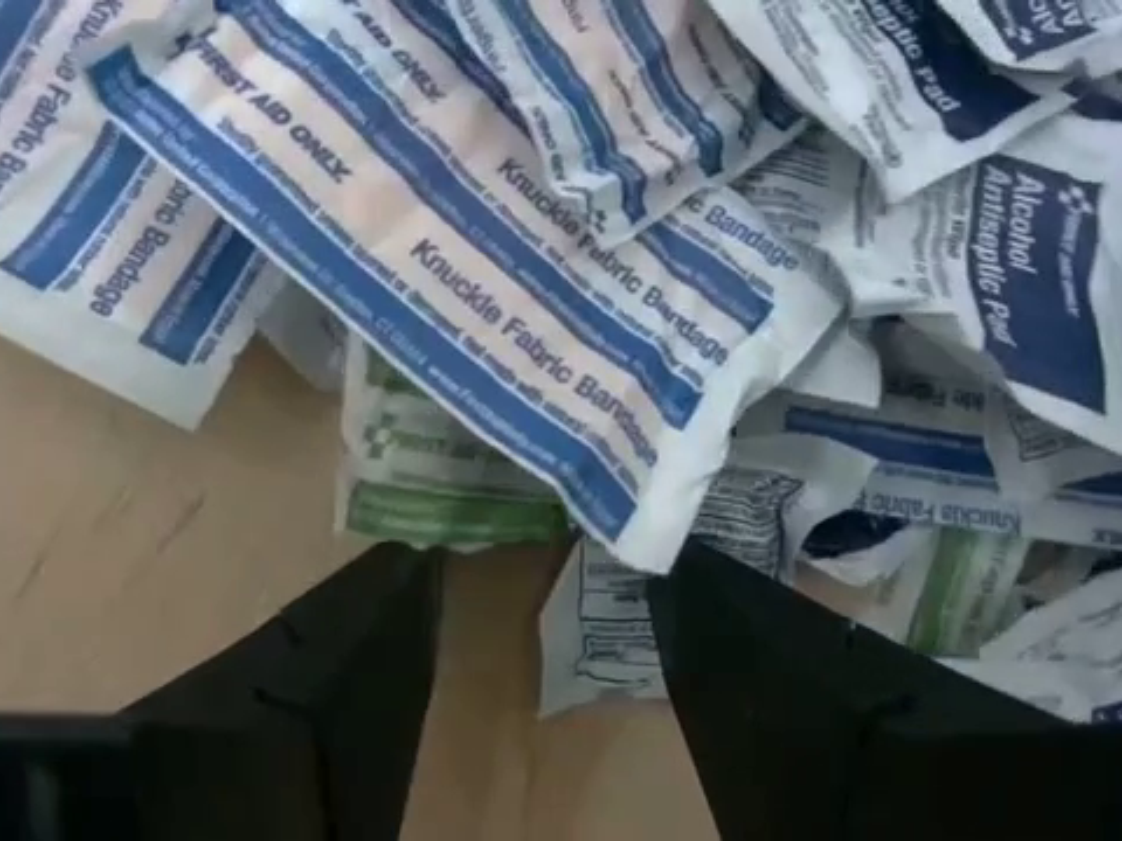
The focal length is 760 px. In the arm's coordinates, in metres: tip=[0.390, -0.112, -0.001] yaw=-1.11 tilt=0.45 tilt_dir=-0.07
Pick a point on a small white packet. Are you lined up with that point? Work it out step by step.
Small white packet: pixel (608, 631)
Spot straight below the gripper: (532, 560)
Offset right in the image ≈ 0.009 m
Offset up in the image ≈ -0.010 m
Image right, in the arm's axes = (cos(yaw), sin(yaw)) = (cos(-1.11), sin(-1.11)) = (0.445, -0.896)
Image up, in the arm's axes = (-sin(yaw), cos(yaw)) = (0.896, 0.445)
Move = offset right × image right + offset up × image up = 0.009 × (0.445, -0.896) + (-0.010) × (0.896, 0.445) = (-0.005, -0.013) m
Goal = tip + move = (0.390, -0.112) + (-0.005, -0.013) = (0.385, -0.125) m
Distance to move = √((-0.005)² + (-0.013)²) = 0.014 m
Lined up (within 0.02 m)? 0.014 < 0.02, so yes
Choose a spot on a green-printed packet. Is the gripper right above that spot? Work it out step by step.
Green-printed packet: pixel (445, 510)
Spot straight below the gripper: (532, 560)
Offset right in the image ≈ -0.016 m
Offset up in the image ≈ 0.008 m
Image right, in the arm's axes = (cos(yaw), sin(yaw)) = (cos(-1.11), sin(-1.11)) = (0.445, -0.896)
Image up, in the arm's axes = (-sin(yaw), cos(yaw)) = (0.896, 0.445)
Move = offset right × image right + offset up × image up = -0.016 × (0.445, -0.896) + 0.008 × (0.896, 0.445) = (0.000, 0.018) m
Goal = tip + move = (0.390, -0.112) + (0.000, 0.018) = (0.390, -0.094) m
Distance to move = √(0.000² + 0.018²) = 0.018 m
Lined up (within 0.02 m)? 0.018 < 0.02, so yes
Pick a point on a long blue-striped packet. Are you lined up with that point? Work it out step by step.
Long blue-striped packet: pixel (643, 526)
Spot straight below the gripper: (532, 560)
Offset right in the image ≈ 0.004 m
Offset up in the image ≈ 0.007 m
Image right, in the arm's axes = (cos(yaw), sin(yaw)) = (cos(-1.11), sin(-1.11)) = (0.445, -0.896)
Image up, in the arm's axes = (-sin(yaw), cos(yaw)) = (0.896, 0.445)
Move = offset right × image right + offset up × image up = 0.004 × (0.445, -0.896) + 0.007 × (0.896, 0.445) = (0.008, 0.000) m
Goal = tip + move = (0.390, -0.112) + (0.008, 0.000) = (0.398, -0.112) m
Distance to move = √(0.008² + 0.000²) = 0.008 m
Lined up (within 0.02 m)? 0.008 < 0.02, so yes
